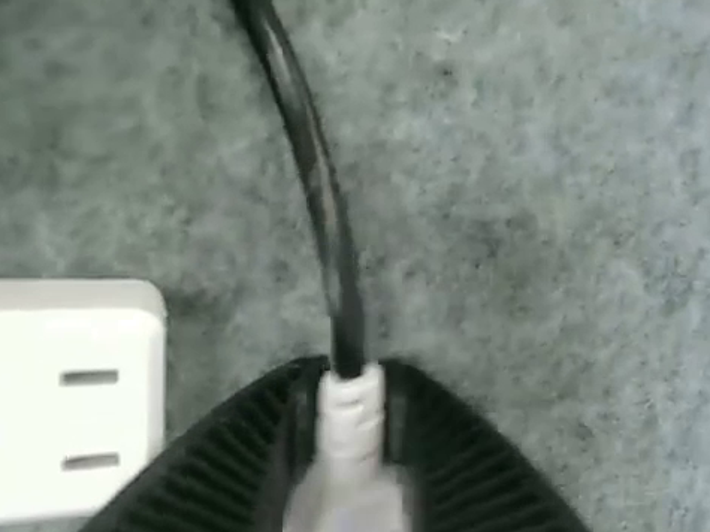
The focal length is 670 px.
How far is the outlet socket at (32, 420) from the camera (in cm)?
9.0
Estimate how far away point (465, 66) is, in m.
0.12
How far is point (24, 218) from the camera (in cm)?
9.8
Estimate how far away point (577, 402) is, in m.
0.14
